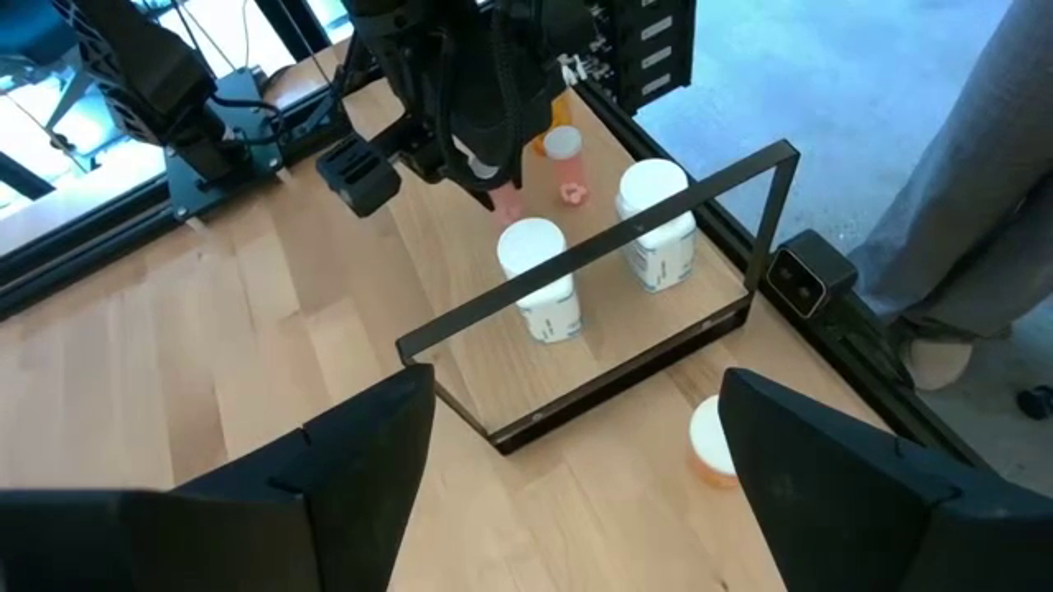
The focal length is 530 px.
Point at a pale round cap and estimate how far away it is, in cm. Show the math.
Position in the image: (711, 449)
Opposite edges: (701, 403), (716, 471)
Size in pixels = √((716 − 701)² + (471 − 403)²) = 70 px
Real size ≈ 3.7 cm
Distance from the camera = focal length × real size / size in pixels = 530 × 3.7 / 70 = 28.0 cm
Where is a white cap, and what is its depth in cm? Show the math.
Position in the image: (655, 178)
Opposite edges: (619, 196), (678, 167)
Size in pixels = √((678 − 619)² + (196 − 167)²) = 66 px
Real size ≈ 3.8 cm
Distance from the camera = focal length × real size / size in pixels = 530 × 3.8 / 66 = 30.5 cm
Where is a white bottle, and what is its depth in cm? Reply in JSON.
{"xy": [660, 254], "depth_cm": 32.9}
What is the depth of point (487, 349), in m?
0.375
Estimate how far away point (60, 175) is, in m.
2.074
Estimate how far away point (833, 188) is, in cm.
135.2
